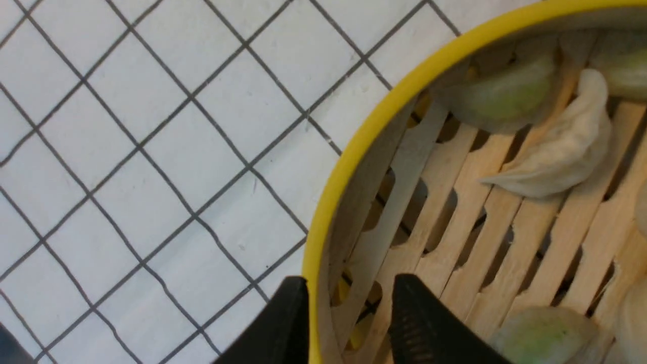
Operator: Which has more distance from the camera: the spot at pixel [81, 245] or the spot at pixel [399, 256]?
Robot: The spot at pixel [81, 245].
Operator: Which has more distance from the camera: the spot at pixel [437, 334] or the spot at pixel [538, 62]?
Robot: The spot at pixel [538, 62].
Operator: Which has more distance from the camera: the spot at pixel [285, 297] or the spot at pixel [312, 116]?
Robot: The spot at pixel [312, 116].
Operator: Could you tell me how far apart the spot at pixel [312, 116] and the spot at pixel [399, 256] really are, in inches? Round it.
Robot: 3 inches.
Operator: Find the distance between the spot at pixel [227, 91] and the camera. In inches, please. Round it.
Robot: 9 inches.
